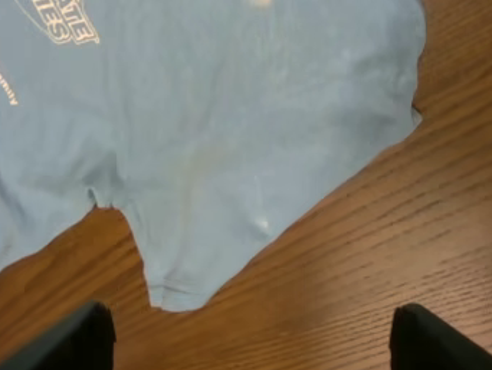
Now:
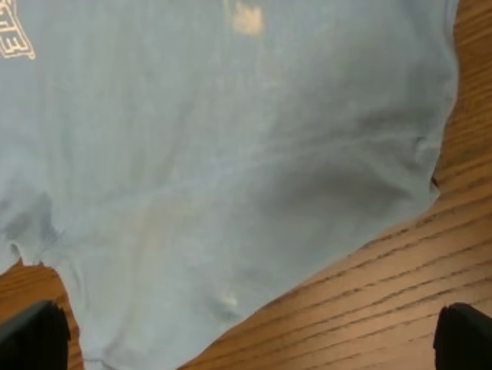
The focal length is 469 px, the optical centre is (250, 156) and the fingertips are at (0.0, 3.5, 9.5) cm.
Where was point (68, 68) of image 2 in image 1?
[125, 47]
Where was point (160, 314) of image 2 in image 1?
[207, 241]
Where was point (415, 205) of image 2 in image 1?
[401, 128]
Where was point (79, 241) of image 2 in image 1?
[141, 185]
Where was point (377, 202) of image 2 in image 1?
[371, 129]
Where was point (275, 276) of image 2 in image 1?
[295, 199]
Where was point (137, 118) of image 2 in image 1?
[180, 81]
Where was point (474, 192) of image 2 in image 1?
[449, 116]
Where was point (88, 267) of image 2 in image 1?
[148, 207]
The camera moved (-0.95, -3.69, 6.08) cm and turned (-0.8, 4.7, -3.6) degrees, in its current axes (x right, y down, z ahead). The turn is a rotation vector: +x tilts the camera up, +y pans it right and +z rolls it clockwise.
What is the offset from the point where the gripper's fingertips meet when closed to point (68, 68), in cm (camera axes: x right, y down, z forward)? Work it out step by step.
Match in image 1: (125, 47)
Lens distortion: small
With the camera's turn undone = (125, 47) rotated by (0.8, -4.7, 3.6) degrees = (90, 28)
Disparity in y = 28 - 68 = -40 px
Pixels from centre = 28 - 156 = -128 px
Depth = (focal length * move down - pixels from centre * move ahead) / disparity = (469 * (-3.69) - (-128) * 6.08) / (-40) = (-1730.61 - (-778.24)) / (-40) = -952.37 / (-40) = 23.8 cm
Right of the camera = (x - centre x) * depth / focal length = (68 - 250) * 23.8 / 469 = -9.2 cm
Down from the camera = (y - centre y) * depth / focal length = (68 - 156) * 23.8 / 469 = -4.5 cm
Offset = (right, down, depth) - fingertips = (-9.2, -4.5, 23.8) - (0.0, 3.5, 9.5) = (-9.2, -8.0, 14.3) cm
Between the fingers? no
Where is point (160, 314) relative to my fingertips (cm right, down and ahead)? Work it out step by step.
Match in image 1: (207, 241)
Lens distortion: small
With the camera's turn undone = (207, 241) rotated by (0.8, -4.7, 3.6) degrees = (163, 231)
Disparity in y = 231 - 314 = -83 px
Pixels from centre = 231 - 156 = 75 px
Depth = (focal length * move down - pixels from centre * move ahead) / disparity = (469 * (-3.69) - 75 * 6.08) / (-83) = (-1730.61 - 456) / (-83) = -2186.61 / (-83) = 26.3 cm
Right of the camera = (x - centre x) * depth / focal length = (160 - 250) * 26.3 / 469 = -5.0 cm
Down from the camera = (y - centre y) * depth / focal length = (314 - 156) * 26.3 / 469 = 8.9 cm
Offset = (right, down, depth) - fingertips = (-5.0, 8.9, 26.3) - (0.0, 3.5, 9.5) = (-5.0, 5.4, 16.8) cm
Between the fingers? no
